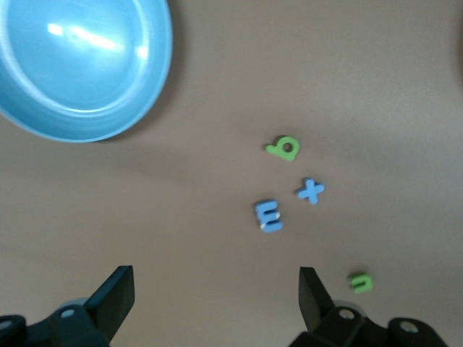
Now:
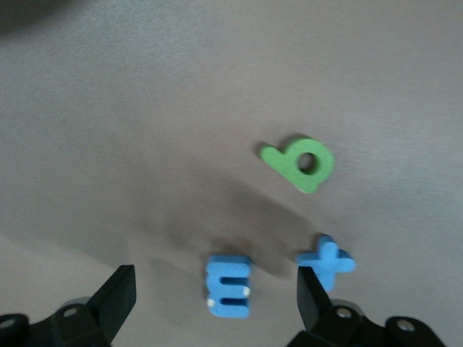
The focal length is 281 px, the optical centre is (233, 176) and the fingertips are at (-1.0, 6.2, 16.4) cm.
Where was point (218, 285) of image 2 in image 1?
[263, 216]
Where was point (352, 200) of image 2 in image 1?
[314, 158]
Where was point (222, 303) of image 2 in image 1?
[267, 225]
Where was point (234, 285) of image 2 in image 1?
[271, 214]
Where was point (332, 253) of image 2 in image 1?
[312, 184]
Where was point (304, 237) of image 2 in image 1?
[297, 182]
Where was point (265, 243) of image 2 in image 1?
[280, 190]
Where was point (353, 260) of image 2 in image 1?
[323, 185]
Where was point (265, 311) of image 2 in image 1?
[290, 223]
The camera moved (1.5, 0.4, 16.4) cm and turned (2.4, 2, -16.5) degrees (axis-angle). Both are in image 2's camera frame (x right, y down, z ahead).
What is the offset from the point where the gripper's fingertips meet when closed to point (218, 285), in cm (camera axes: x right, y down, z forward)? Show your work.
Match in image 1: (263, 216)
Lens distortion: small
Corrected for the turn = (263, 216) rotated by (-2.4, -2, 16.5) degrees = (239, 233)
Shift in y = 233 - 285 = -52 px
Pixels from centre = 233 - 176 = 57 px
Depth = (focal length · move down - pixels from centre · move ahead) / shift = (281 · 0.4 - 57 · 16.4) / (-52) = (112.4 - 934.8) / (-52) = -822.4 / (-52) = 15.8 cm
Right of the camera = (x - centre x) · depth / focal length = (218 - 233) · 15.8 / 281 = -0.8 cm
Down from the camera = (y - centre y) · depth / focal length = (285 - 176) · 15.8 / 281 = 6.1 cm
From the fingertips = (right, down, depth) - fingertips = (-0.8, 6.1, 15.8) - (-1.0, 6.2, 16.4) = (0.2, -0.1, -0.6) cm
Is that point where the fingertips would close? yes
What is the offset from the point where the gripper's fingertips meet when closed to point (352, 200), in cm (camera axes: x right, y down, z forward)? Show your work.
Match in image 1: (314, 158)
Lens distortion: small
Corrected for the turn = (314, 158) rotated by (-2.4, -2, 16.5) degrees = (304, 192)
Shift in x = 304 - 352 = -48 px
Pixels from centre = 304 - 233 = 71 px
Depth = (focal length · move right - pixels from centre · move ahead) / shift = (281 · 1.5 - 71 · 16.4) / (-48) = (421.5 - 1164.4) / (-48) = -742.9 / (-48) = 15.5 cm
Right of the camera = (x - centre x) · depth / focal length = (352 - 233) · 15.5 / 281 = 6.6 cm
Down from the camera = (y - centre y) · depth / focal length = (200 - 176) · 15.5 / 281 = 1.3 cm
From the fingertips = (right, down, depth) - fingertips = (6.6, 1.3, 15.5) - (-1.0, 6.2, 16.4) = (7.6, -4.9, -0.9) cm
Is that point where the fingertips would close? no
